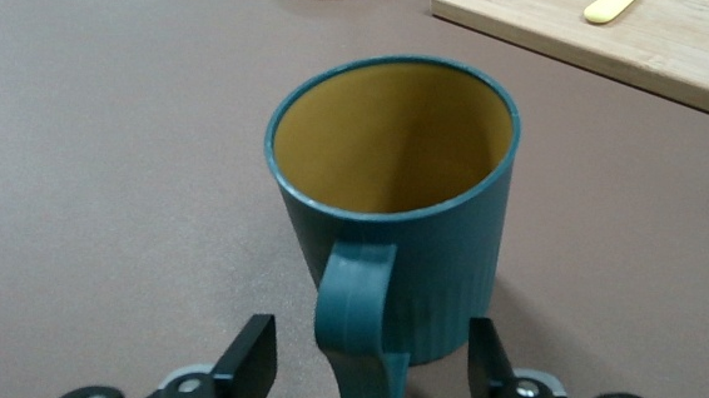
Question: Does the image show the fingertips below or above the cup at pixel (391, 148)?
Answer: Below.

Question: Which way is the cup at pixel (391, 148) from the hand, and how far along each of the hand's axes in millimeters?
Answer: Right: 5 mm; up: 68 mm; forward: 59 mm.

